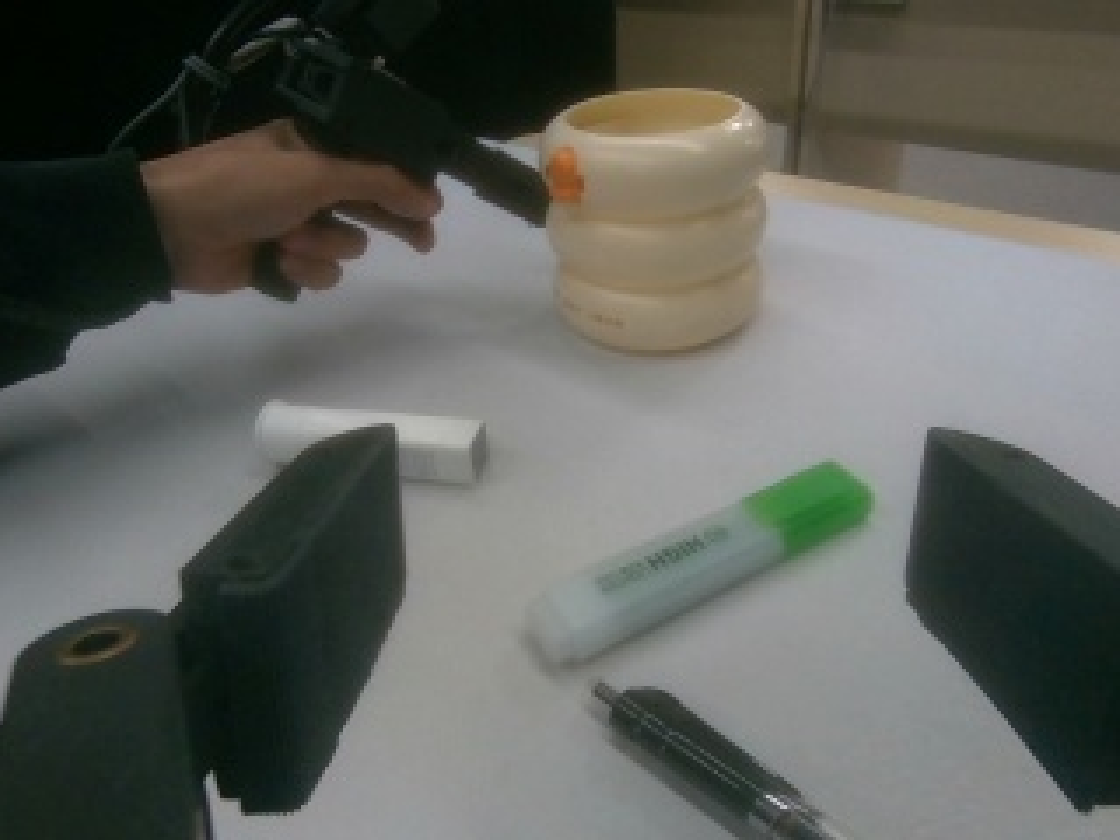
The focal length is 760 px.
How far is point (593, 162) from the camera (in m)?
0.309
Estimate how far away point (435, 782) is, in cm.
19.6
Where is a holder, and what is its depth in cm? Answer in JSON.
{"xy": [652, 218], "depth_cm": 31.4}
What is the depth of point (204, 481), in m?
0.306
